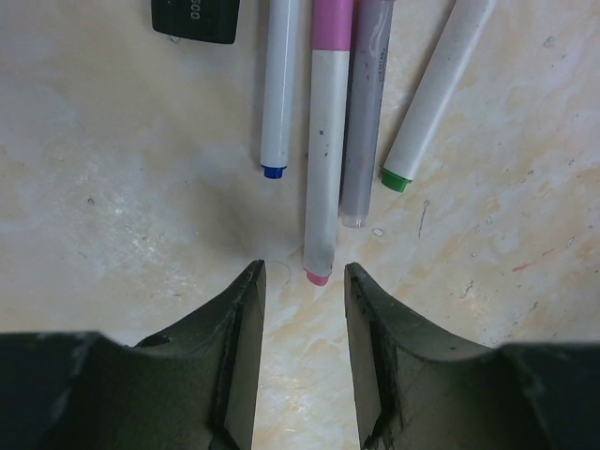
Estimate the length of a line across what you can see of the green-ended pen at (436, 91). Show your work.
Real span ~ 1.2 cm
Edges: (419, 83), (450, 98)
Apparent span = sqrt((450 - 419)**2 + (98 - 83)**2) = 34 px
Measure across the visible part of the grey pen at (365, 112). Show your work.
Real span ~ 1.1 cm
Edges: (348, 111), (379, 114)
Apparent span = sqrt((379 - 348)**2 + (114 - 111)**2) = 31 px
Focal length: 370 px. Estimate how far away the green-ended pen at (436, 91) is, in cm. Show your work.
Distance from the camera = focal length * real span / apparent span = 370 * 1.2 / 34 = 13.1 cm
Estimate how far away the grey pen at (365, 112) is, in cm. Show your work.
Distance from the camera = focal length * real span / apparent span = 370 * 1.1 / 31 = 13.1 cm
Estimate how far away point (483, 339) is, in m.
0.22
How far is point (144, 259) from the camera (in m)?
0.14
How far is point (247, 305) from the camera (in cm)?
10.0
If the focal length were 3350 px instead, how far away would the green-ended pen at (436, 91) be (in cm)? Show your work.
Distance from the camera = focal length * real span / apparent span = 3350 * 1.2 / 34 = 118.2 cm
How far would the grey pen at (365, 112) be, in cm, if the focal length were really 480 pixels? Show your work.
Distance from the camera = focal length * real span / apparent span = 480 * 1.1 / 31 = 17.0 cm
